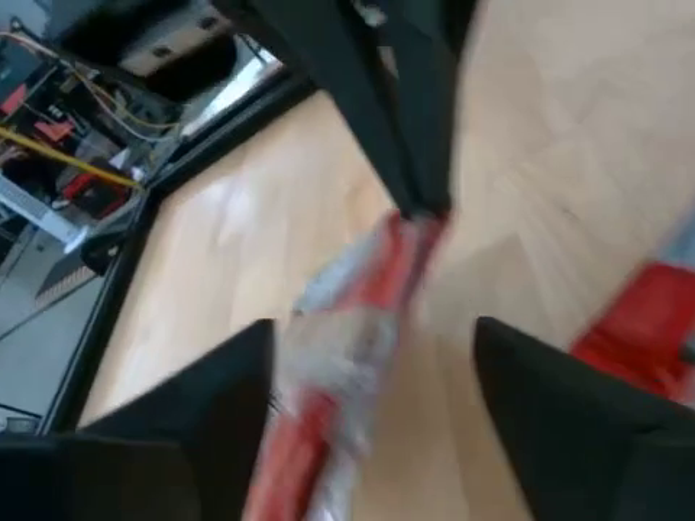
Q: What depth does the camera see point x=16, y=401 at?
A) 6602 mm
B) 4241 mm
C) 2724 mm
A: C
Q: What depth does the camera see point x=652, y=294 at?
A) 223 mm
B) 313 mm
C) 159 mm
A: C
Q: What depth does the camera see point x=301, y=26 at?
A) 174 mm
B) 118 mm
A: B
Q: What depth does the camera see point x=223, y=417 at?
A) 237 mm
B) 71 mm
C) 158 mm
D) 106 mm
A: B
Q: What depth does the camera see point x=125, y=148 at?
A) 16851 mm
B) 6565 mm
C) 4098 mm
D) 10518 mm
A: C
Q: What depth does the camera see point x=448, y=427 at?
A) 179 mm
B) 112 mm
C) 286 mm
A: A
